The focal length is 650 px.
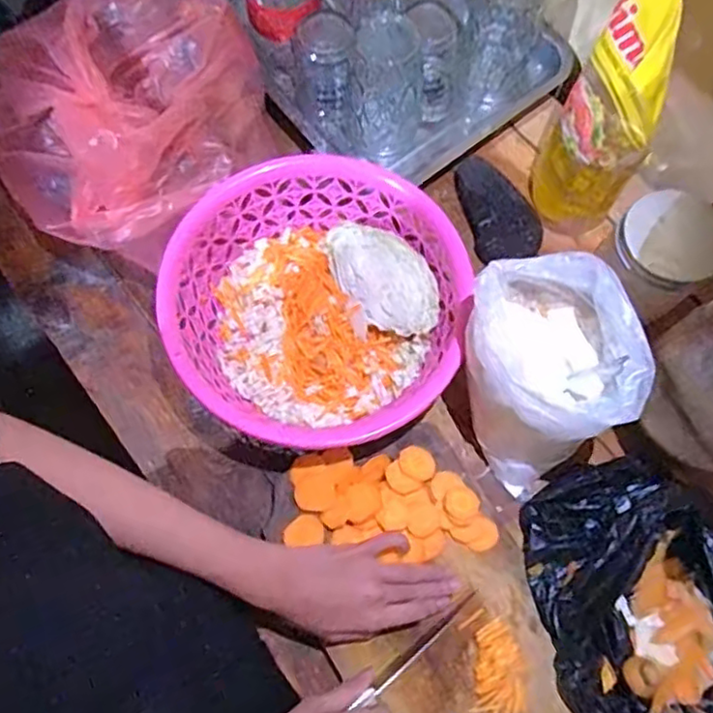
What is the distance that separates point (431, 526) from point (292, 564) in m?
0.13

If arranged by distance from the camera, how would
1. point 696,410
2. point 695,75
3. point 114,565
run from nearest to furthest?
1. point 114,565
2. point 696,410
3. point 695,75

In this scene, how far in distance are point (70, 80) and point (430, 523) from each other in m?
0.52

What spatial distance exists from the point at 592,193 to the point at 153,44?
43.6cm

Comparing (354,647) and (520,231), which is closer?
(354,647)

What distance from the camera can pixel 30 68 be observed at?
62.5 cm

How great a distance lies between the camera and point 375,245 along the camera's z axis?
593mm

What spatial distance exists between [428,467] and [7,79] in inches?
21.83

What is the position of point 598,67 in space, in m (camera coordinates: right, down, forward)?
(0.199, -0.239, 0.539)

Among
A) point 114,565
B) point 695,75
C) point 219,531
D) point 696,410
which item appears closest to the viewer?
point 114,565

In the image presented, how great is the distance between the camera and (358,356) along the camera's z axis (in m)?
0.61

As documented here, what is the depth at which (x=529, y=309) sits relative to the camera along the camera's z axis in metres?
0.55

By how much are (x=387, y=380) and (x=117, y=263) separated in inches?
11.64

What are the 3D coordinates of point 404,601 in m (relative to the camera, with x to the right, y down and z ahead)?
(0.038, 0.193, 0.511)

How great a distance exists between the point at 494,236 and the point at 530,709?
1.364 ft

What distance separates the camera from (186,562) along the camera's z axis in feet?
1.50

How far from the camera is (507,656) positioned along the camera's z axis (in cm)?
52.0

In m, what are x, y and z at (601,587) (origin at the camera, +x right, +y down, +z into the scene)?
(0.194, 0.183, 0.514)

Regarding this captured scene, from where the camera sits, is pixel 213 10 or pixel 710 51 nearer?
pixel 710 51

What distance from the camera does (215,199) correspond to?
1.894 ft

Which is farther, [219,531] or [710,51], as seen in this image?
[710,51]

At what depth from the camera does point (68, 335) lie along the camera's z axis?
62.7 centimetres

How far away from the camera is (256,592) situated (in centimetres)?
47.1
